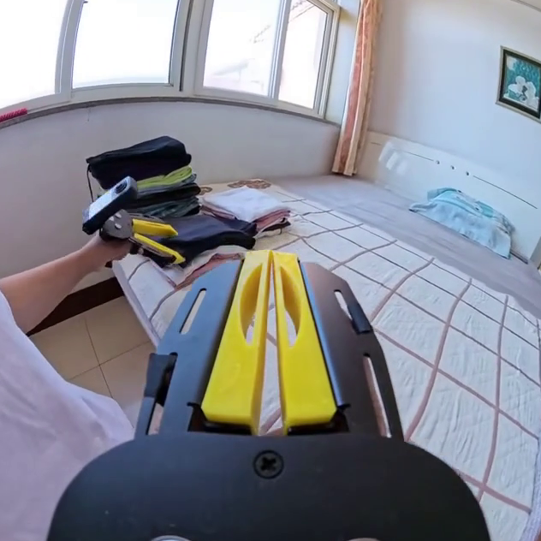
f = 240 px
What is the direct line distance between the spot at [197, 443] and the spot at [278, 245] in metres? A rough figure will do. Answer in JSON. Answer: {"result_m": 0.88}
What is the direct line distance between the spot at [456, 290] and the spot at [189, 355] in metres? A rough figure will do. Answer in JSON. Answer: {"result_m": 1.06}
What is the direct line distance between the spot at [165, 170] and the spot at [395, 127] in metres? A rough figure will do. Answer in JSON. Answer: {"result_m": 2.43}
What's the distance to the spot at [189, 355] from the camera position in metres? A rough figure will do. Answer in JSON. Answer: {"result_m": 0.07}
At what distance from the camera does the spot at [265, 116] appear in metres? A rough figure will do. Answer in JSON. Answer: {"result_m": 1.68}
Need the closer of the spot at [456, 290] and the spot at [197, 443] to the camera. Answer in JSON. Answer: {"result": "spot at [197, 443]"}
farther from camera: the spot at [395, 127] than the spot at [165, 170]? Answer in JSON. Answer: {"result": true}
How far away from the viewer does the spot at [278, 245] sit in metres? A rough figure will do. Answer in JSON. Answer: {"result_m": 0.91}
